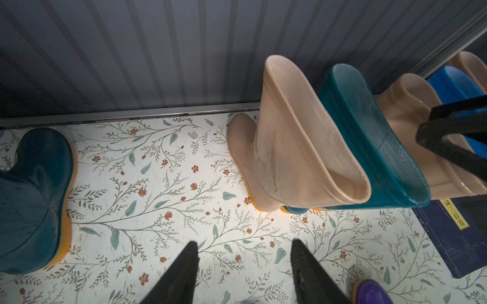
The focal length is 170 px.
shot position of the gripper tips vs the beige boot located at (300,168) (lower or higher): Lower
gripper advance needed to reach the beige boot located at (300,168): 90 millimeters
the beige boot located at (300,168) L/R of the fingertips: Right
